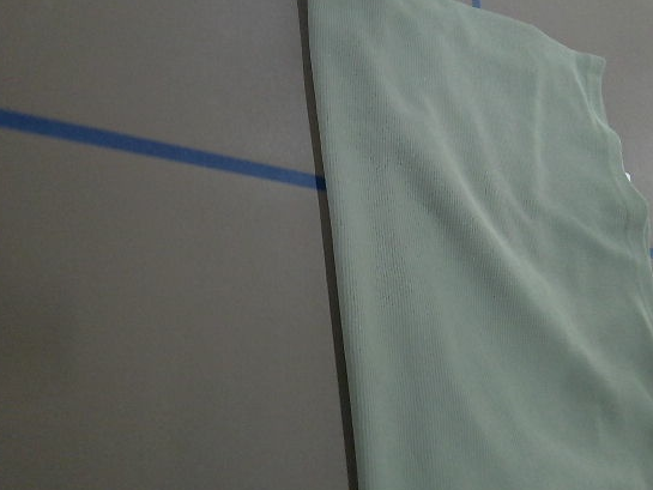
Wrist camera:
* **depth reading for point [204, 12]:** 33.3 cm
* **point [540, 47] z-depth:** 52.2 cm
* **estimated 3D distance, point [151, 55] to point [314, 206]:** 12.5 cm
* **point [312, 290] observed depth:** 32.0 cm
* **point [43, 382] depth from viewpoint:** 23.7 cm
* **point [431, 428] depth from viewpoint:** 33.2 cm
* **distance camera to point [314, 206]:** 33.6 cm
